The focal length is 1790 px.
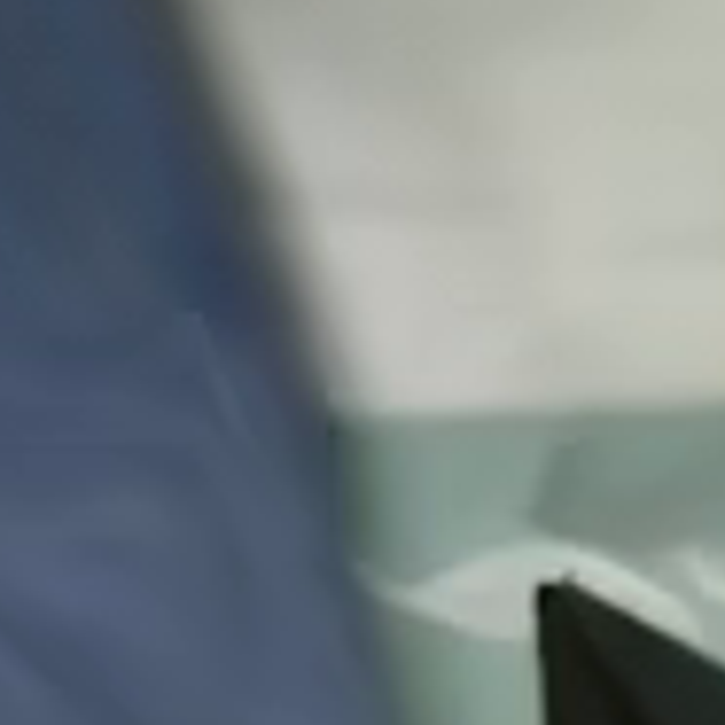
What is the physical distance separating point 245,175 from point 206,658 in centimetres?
6.0

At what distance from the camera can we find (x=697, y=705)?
0.164 metres

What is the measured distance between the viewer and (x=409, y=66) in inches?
6.10

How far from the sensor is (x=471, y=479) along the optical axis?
173mm

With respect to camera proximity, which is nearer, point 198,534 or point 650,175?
point 650,175

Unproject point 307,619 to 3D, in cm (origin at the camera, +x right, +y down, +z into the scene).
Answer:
(-0.6, 2.7, 19.1)

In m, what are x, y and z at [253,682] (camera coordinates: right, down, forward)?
(-0.012, 0.035, 0.199)

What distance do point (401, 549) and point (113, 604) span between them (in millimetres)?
40

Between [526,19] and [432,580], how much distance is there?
0.060 metres

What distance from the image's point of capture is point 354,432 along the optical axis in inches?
6.93

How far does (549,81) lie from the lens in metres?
0.151

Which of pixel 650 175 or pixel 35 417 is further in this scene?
pixel 35 417

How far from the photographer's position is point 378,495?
17.8 cm

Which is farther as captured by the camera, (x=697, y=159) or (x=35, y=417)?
(x=35, y=417)

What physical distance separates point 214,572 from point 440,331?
0.044 m

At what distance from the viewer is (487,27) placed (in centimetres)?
15.1

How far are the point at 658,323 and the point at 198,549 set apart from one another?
6.1 centimetres

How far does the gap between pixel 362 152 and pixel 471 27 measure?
16 millimetres

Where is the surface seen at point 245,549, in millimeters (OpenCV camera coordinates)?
(-12, 20, 190)

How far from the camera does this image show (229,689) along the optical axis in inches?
7.91

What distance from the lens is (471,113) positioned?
155 mm
